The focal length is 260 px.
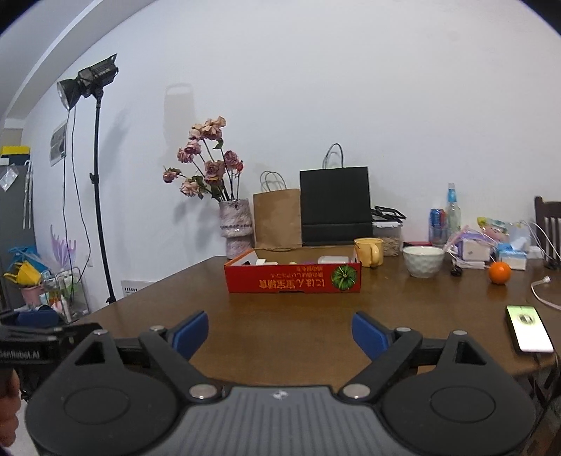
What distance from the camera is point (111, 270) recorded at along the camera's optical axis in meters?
1.46

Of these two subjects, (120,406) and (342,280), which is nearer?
(120,406)

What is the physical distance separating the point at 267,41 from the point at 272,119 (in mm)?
430

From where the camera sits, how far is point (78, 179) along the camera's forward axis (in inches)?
56.28

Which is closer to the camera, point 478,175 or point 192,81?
point 478,175

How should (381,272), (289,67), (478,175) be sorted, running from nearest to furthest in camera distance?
(381,272) < (478,175) < (289,67)

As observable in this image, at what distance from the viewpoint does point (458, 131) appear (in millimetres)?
786

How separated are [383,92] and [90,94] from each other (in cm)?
135.0

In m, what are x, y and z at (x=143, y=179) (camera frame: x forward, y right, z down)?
(1.244, -0.751, -0.401)

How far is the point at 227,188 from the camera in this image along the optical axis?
1.06 meters

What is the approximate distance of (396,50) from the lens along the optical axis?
775 mm

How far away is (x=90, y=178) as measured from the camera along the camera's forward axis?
35.59 inches

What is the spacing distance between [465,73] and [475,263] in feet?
2.73

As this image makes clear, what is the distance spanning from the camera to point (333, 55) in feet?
2.82

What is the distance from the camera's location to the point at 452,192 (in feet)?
2.67

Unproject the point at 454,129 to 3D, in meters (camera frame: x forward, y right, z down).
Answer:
(0.790, 0.691, -0.497)

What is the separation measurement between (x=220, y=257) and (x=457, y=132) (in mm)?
1127

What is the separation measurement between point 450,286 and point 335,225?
47.3 centimetres

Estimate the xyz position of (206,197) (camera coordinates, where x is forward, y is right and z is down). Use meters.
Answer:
(1.157, -0.349, -0.259)

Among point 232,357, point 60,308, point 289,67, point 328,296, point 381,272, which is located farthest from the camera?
point 60,308

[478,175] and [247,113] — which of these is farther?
[247,113]

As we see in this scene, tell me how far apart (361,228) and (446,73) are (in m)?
0.80

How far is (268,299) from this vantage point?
58.3cm
